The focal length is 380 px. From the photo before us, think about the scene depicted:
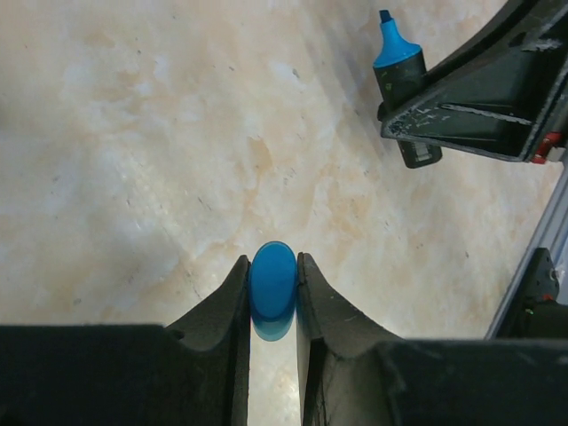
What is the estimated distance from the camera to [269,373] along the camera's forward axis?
21.0 cm

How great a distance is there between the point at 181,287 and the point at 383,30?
172mm

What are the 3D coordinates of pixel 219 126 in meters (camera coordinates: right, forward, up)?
(-0.033, 0.194, 0.044)

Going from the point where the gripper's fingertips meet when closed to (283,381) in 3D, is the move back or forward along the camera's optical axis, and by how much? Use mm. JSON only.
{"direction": "forward", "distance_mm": 67}

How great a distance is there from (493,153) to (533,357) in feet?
0.721

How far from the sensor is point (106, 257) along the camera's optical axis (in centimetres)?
15.8

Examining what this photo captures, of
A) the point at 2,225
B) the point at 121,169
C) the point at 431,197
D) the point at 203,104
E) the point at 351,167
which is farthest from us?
the point at 431,197

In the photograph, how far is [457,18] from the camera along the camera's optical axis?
1.155ft

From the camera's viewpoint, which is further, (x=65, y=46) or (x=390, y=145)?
(x=390, y=145)

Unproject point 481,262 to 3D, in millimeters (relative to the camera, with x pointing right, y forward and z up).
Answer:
(190, 371, -47)

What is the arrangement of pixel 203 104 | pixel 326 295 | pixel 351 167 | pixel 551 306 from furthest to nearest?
1. pixel 551 306
2. pixel 351 167
3. pixel 203 104
4. pixel 326 295

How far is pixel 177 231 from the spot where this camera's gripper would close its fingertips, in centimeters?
5.6

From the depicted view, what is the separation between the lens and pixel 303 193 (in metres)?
0.229

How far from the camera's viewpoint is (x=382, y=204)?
276 millimetres

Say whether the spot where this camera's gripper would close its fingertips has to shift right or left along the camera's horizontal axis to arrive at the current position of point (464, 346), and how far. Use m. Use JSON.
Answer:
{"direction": "right", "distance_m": 0.019}

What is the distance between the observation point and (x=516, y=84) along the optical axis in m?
0.205

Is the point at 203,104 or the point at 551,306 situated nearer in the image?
the point at 203,104

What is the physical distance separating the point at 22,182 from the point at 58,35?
0.060m

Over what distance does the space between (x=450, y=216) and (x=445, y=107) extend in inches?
5.65

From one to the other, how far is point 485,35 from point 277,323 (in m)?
0.203

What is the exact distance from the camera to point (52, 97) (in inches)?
5.79

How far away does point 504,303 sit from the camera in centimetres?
40.0

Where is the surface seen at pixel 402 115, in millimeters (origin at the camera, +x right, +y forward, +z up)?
(69, 225, 57)

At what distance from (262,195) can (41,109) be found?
0.109 m

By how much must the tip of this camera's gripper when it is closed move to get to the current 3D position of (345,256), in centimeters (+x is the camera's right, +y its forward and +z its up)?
(4.3, 10.1, -0.9)

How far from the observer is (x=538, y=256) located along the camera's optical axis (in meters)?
0.441
